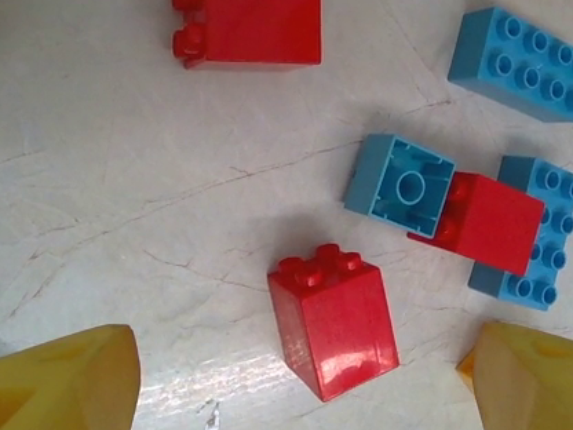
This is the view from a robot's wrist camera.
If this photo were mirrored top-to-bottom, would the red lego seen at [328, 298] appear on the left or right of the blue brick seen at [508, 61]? left
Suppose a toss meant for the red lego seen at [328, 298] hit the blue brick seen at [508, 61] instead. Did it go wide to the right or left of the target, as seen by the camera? right
